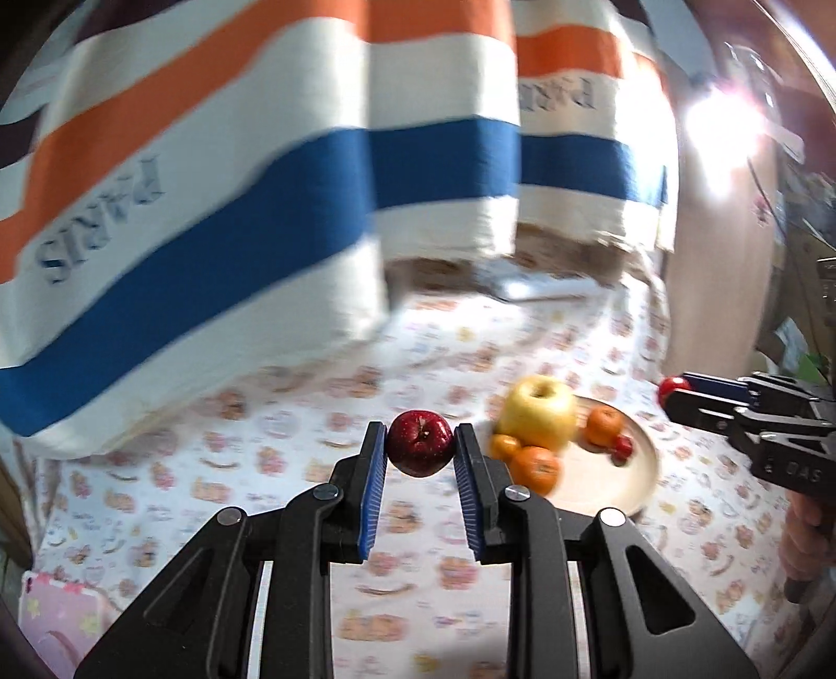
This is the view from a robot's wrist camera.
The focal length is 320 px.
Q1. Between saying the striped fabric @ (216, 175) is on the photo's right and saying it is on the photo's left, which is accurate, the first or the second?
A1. the second

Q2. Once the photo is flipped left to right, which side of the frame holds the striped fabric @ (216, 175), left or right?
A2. right

